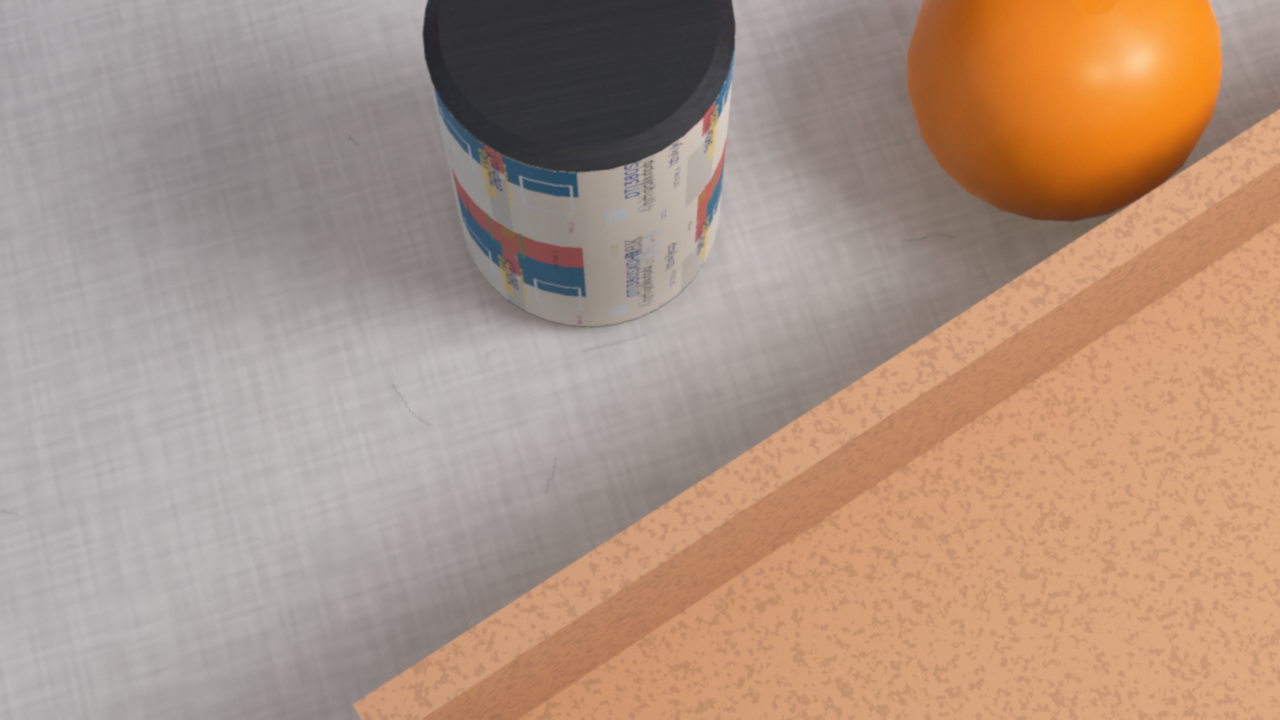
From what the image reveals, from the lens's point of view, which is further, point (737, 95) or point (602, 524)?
point (737, 95)

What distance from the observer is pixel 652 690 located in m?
0.497

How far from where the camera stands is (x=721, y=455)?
522 millimetres

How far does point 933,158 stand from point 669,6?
0.136 metres

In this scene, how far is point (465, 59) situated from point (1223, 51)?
0.249 meters

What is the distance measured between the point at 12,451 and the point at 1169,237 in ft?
1.031

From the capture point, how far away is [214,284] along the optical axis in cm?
53.9

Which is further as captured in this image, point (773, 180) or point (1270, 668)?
point (773, 180)

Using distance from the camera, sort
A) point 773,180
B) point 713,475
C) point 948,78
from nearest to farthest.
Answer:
point 713,475
point 948,78
point 773,180

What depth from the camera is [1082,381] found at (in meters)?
0.526

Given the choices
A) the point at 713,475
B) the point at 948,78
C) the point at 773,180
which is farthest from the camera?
the point at 773,180

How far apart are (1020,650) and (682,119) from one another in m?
0.173

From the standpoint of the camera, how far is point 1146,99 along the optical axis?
1.583 ft

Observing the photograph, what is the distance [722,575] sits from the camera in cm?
49.4

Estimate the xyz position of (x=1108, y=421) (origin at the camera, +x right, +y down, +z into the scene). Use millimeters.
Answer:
(129, 17, 522)

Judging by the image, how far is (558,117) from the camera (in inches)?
17.11

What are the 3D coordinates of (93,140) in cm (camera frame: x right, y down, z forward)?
(-16.0, -6.4, 55.5)

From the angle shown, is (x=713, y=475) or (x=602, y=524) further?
(x=602, y=524)

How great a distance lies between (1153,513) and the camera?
513 mm

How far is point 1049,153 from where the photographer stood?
0.489 m

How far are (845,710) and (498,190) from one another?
0.537 feet

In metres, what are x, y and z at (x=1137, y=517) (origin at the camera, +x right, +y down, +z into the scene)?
(0.135, 0.043, 0.513)

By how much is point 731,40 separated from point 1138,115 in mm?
113
